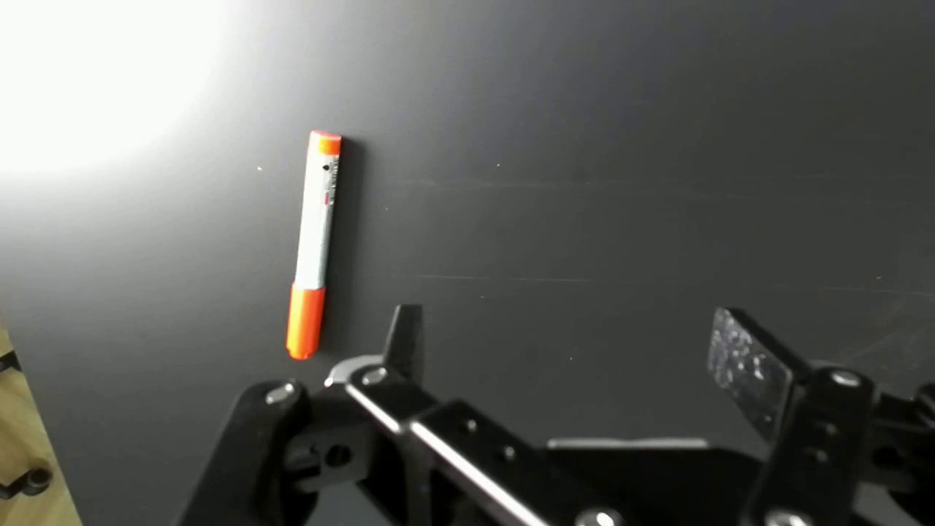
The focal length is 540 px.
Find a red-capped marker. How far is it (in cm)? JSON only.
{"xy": [314, 233], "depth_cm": 31.7}
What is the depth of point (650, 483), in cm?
8.7
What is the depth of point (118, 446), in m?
0.399
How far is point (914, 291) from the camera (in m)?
0.310
